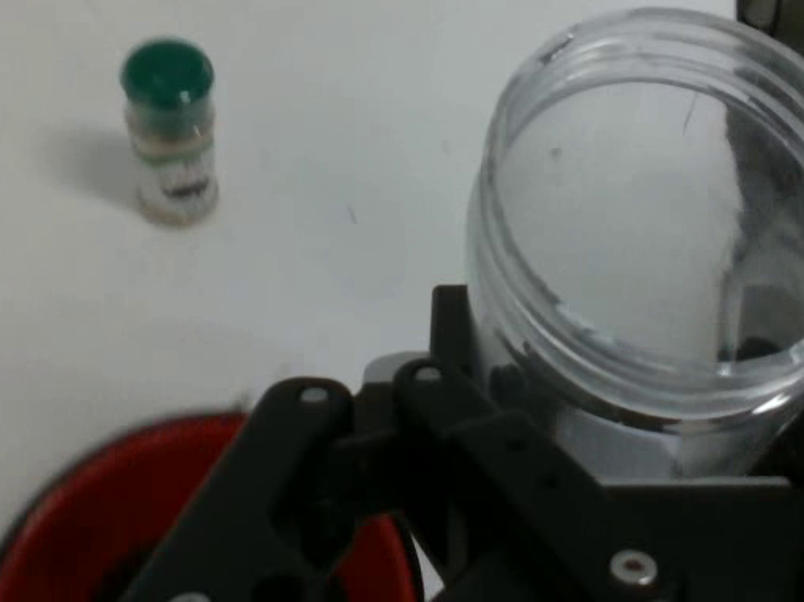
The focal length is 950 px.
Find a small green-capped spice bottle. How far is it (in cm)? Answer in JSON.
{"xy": [166, 74], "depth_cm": 39.2}
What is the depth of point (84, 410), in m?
0.423
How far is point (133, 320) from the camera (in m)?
0.445
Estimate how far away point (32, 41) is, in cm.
50.8
